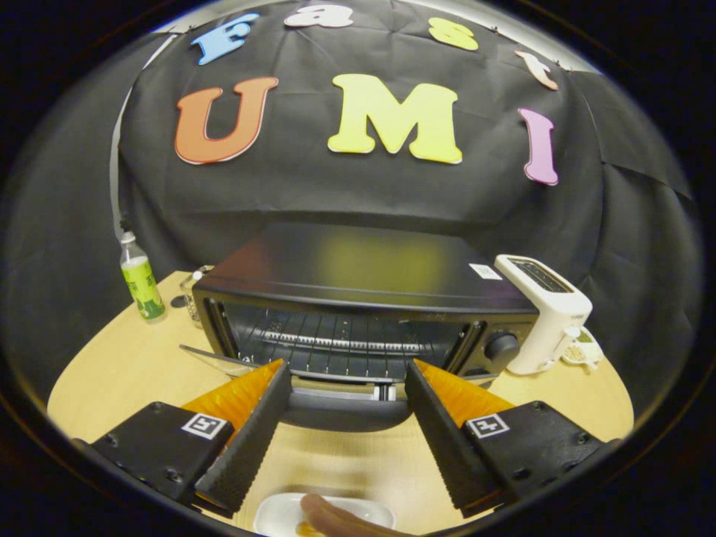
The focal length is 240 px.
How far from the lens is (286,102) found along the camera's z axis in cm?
46.0

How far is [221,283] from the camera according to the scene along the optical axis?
18.5 cm

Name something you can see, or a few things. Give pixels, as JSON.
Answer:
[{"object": "wooden table", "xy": [120, 374]}, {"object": "white plate", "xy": [276, 512]}]

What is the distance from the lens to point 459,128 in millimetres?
506

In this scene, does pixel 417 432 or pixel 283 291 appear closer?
pixel 283 291

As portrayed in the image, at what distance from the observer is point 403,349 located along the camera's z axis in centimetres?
32.0

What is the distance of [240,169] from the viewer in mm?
504

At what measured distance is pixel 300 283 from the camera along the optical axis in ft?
0.645

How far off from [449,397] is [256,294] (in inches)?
6.12

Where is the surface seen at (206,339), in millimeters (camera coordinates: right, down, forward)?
(-263, 140, 351)

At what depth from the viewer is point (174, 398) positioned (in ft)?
0.715

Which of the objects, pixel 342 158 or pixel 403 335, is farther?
pixel 342 158

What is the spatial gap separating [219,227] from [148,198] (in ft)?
0.969

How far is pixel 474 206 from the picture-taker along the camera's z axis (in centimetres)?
55.7

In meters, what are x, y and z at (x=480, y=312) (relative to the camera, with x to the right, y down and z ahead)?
(0.098, 0.039, 0.175)

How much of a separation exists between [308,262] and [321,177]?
0.377m

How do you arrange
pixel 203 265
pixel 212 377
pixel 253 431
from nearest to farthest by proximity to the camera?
pixel 253 431 < pixel 212 377 < pixel 203 265

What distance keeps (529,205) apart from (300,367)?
738 mm
